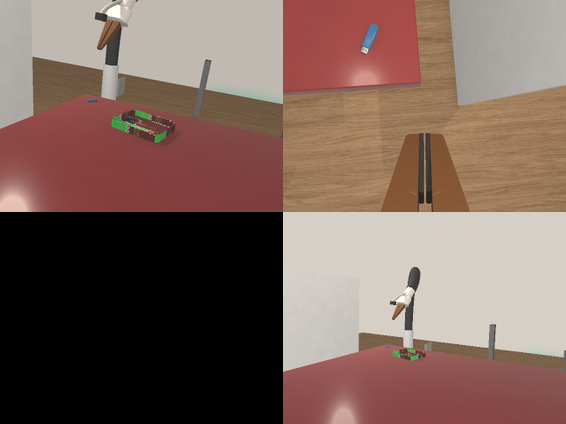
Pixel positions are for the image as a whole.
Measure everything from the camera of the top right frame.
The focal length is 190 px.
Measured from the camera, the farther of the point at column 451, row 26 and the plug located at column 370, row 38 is the point at column 451, row 26.
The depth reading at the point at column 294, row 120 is 1.012 metres.
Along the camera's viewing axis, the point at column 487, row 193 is 1.058 metres out.
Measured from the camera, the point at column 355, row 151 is 1.024 metres away.
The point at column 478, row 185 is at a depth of 1.057 metres.
